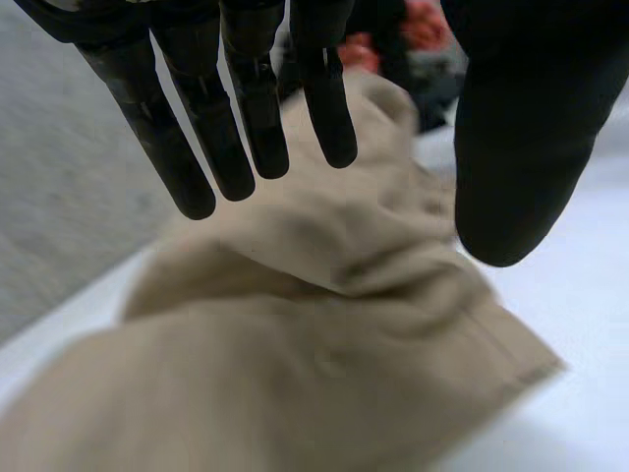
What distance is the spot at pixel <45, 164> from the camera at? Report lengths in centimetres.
around 61cm
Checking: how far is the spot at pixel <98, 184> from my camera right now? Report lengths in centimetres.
around 66cm
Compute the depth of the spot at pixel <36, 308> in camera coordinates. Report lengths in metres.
around 0.61m
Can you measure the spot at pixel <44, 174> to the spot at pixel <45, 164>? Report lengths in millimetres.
around 16mm
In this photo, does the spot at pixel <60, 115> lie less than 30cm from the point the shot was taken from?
no
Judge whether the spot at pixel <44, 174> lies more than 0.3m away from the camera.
yes
